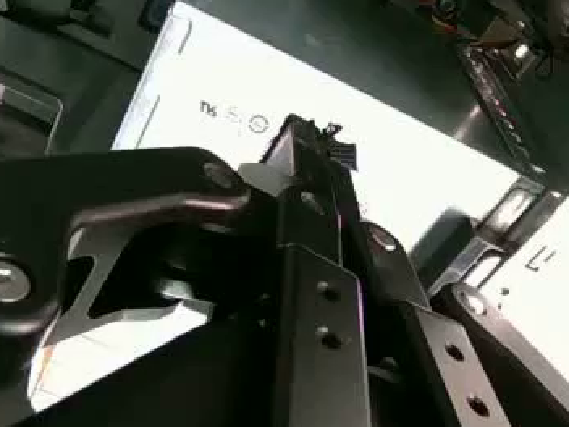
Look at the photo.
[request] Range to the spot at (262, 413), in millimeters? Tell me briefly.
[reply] The camera is separated from the spot at (262, 413) by 73mm.
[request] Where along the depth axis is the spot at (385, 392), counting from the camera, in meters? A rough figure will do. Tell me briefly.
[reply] From the lens, the spot at (385, 392) is about 0.09m away.
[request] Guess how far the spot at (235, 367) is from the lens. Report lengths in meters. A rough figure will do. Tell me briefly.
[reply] The z-distance from the camera to the spot at (235, 367) is 0.08m.
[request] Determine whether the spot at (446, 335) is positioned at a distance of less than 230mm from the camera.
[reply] yep
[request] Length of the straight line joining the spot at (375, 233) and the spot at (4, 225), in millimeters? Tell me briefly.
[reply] The Euclidean distance from the spot at (375, 233) to the spot at (4, 225) measures 74mm.
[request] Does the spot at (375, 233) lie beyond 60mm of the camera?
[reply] yep
